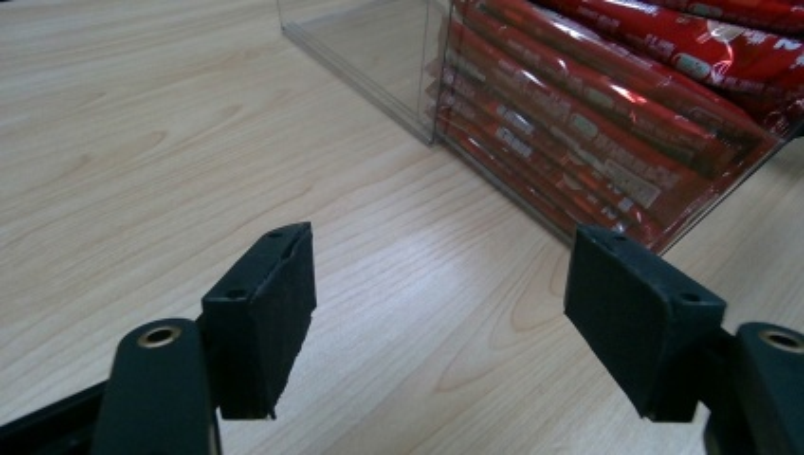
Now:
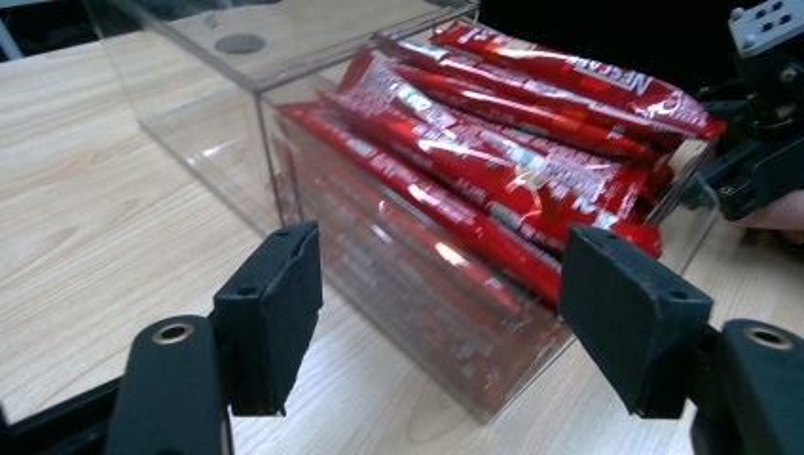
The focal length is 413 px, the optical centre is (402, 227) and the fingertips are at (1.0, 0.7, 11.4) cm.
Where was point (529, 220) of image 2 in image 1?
[719, 68]
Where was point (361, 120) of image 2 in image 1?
out of view
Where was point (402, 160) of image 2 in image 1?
[587, 22]
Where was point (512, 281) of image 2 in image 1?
[702, 117]
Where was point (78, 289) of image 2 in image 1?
[251, 150]
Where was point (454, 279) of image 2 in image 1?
[631, 129]
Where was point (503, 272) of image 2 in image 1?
[692, 110]
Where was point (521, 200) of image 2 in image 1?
[712, 51]
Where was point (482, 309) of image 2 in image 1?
[659, 152]
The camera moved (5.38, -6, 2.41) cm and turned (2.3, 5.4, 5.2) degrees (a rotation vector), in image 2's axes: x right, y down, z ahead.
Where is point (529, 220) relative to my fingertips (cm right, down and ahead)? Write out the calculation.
Match in image 1: (719, 68)
Lens distortion: small
Corrected for the turn = (719, 68) rotated by (-2.3, -5.4, -5.2) degrees = (644, 72)
Disparity in y = 72 - 220 = -148 px
Pixels from centre = 72 - 227 = -155 px
Depth = (focal length · move down - pixels from centre · move ahead) / disparity = (413 · (-6) - (-155) · 2.41) / (-148) = (-2478 - (-373.55)) / (-148) = -2104.45 / (-148) = 14.2 cm
Right of the camera = (x - centre x) · depth / focal length = (529 - 402) · 14.2 / 413 = 4.4 cm
Down from the camera = (y - centre y) · depth / focal length = (220 - 227) · 14.2 / 413 = -0.2 cm
From the fingertips = (right, down, depth) - fingertips = (4.4, -0.2, 14.2) - (1.0, 0.7, 11.4) = (3.4, -0.9, 2.8) cm
Is that point where the fingertips would close? no
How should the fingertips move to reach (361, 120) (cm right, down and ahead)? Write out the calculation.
Match in image 1: out of view, so can't triangulate
Depth by eye ≈ 17.0 cm
Right of the camera = (x - centre x) · depth / focal length = (361 - 402) · 17.0 / 413 = -1.7 cm
Down from the camera = (y - centre y) · depth / focal length = (120 - 227) · 17.0 / 413 = -4.4 cm
From the fingertips = (right, down, depth) - fingertips = (-1.7, -4.4, 17.0) - (1.0, 0.7, 11.4) = (-2.7, -5.1, 5.6) cm
Is that point where the fingertips would close? no
